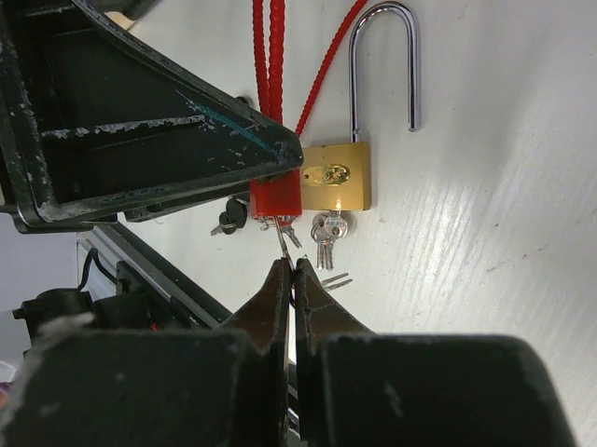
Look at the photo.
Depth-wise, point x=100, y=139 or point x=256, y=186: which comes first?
point x=100, y=139

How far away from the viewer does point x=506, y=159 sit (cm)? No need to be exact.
19

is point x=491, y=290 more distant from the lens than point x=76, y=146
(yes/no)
Yes

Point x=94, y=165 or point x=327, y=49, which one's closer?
point x=94, y=165

